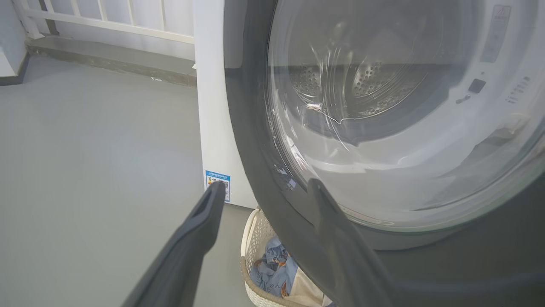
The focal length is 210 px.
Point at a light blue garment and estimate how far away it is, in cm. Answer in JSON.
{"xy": [273, 271], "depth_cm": 44.7}
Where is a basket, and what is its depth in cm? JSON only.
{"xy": [254, 228], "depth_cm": 43.7}
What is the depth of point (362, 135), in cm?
43.8
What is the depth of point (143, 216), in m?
0.544
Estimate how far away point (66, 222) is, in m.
0.494
